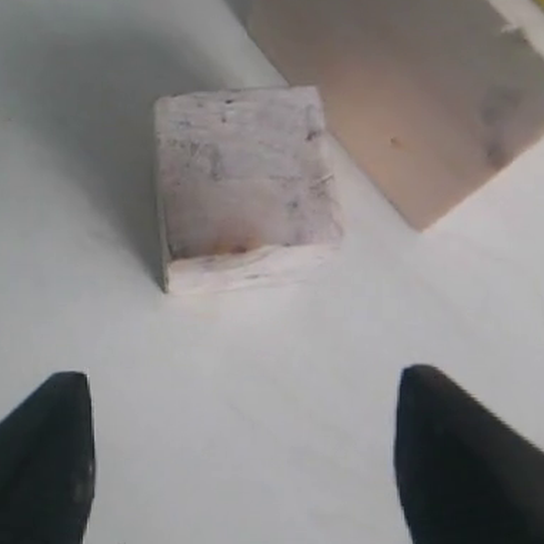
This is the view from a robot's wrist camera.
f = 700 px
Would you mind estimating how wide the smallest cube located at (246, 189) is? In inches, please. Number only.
1.5
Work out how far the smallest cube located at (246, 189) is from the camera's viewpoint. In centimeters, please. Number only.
15.5
